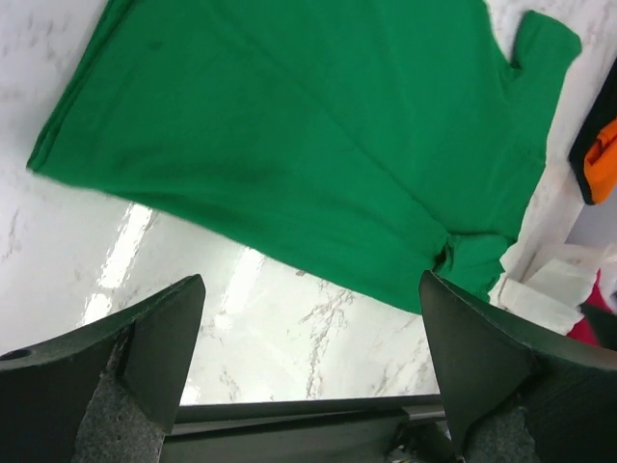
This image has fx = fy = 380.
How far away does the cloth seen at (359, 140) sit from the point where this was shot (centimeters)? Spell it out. thirty-three centimetres
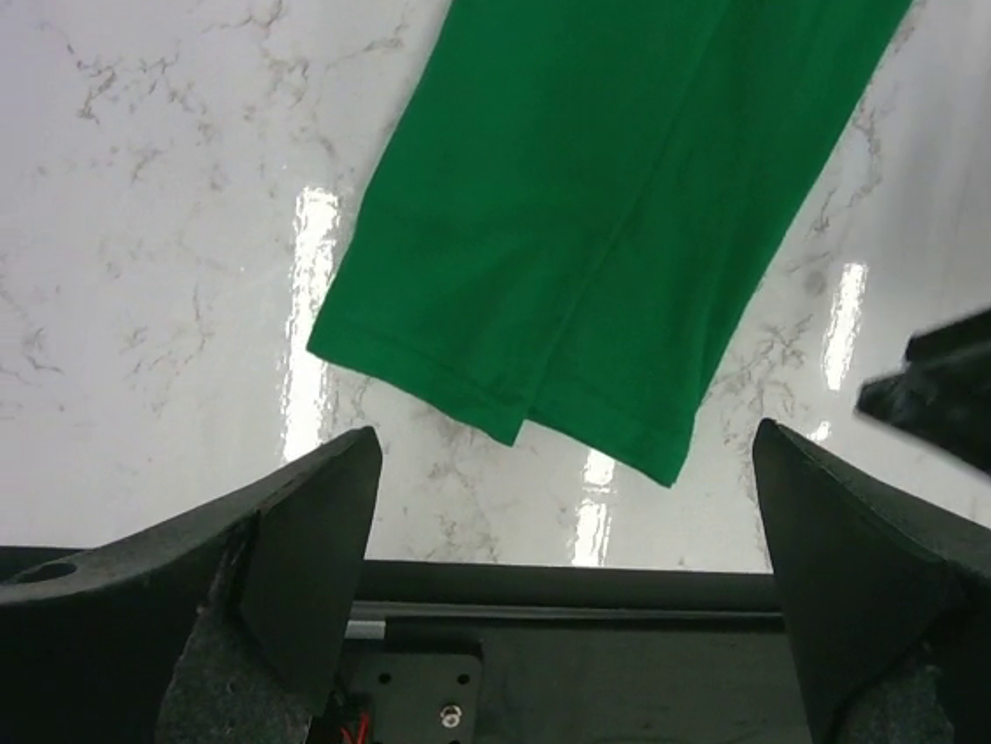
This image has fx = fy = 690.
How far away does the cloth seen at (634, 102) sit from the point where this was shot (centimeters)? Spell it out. thirty-two centimetres
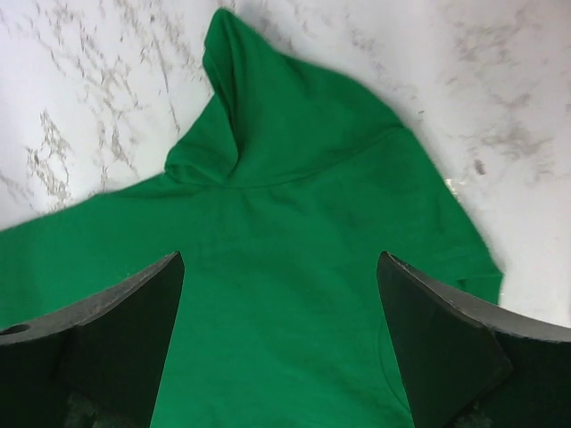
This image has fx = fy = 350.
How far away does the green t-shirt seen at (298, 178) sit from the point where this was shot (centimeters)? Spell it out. twenty-nine centimetres
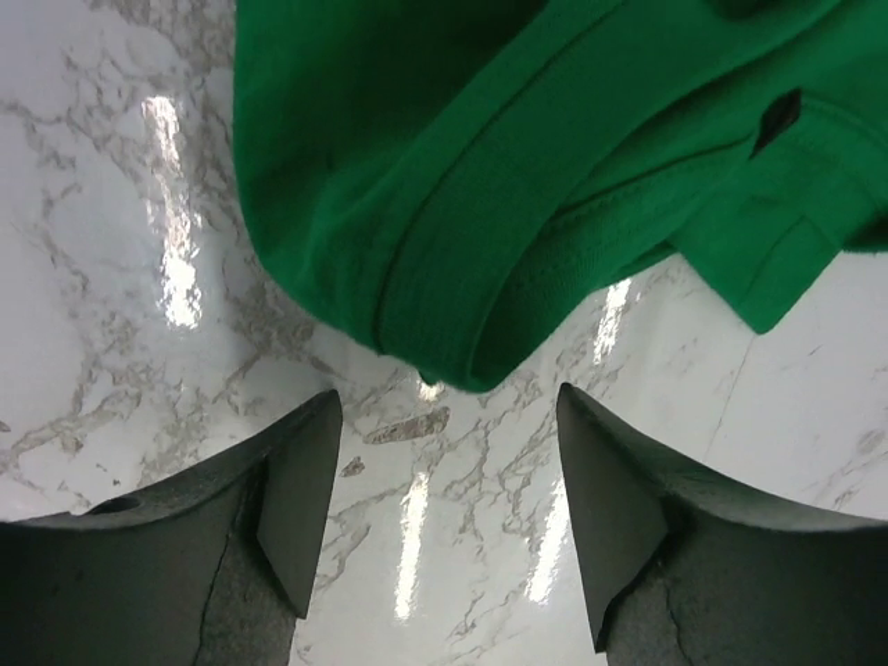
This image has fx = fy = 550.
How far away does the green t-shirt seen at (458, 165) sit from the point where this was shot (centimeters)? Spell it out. nine centimetres
